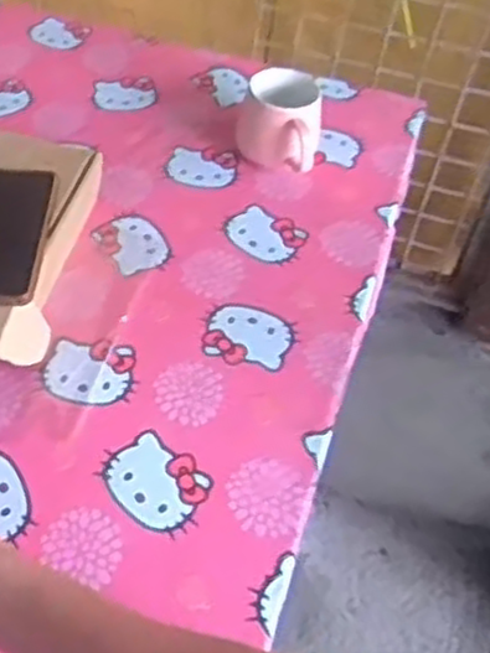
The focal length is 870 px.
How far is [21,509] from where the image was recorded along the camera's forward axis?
0.69m

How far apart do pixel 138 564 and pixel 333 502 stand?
1216 millimetres

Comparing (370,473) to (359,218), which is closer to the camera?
(359,218)

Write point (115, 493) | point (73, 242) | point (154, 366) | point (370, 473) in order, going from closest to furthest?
1. point (115, 493)
2. point (154, 366)
3. point (73, 242)
4. point (370, 473)

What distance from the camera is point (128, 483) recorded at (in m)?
0.72

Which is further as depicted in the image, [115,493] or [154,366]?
[154,366]

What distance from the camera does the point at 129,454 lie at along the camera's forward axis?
74.0cm

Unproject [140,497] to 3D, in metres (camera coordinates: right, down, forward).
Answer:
(-0.086, 0.137, 0.716)

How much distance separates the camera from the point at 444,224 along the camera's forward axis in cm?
136.4

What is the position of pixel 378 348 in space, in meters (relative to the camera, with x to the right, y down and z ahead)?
(0.227, 0.034, 1.590)

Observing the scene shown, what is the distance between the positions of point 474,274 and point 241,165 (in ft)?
1.81

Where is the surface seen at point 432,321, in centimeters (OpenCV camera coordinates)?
(29.9, -1.4, 149.2)

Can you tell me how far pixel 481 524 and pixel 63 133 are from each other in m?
1.19

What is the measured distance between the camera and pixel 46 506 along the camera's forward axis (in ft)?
2.29

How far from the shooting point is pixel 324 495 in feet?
6.14

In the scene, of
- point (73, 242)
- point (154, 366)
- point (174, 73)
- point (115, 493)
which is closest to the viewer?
point (115, 493)

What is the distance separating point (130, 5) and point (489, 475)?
3.507ft

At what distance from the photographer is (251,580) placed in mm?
689

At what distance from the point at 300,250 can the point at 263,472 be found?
0.924 feet

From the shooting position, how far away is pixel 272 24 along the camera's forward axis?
4.674 feet

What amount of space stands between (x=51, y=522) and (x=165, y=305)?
256 millimetres

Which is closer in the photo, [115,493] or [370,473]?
[115,493]

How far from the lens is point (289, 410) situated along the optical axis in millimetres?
794
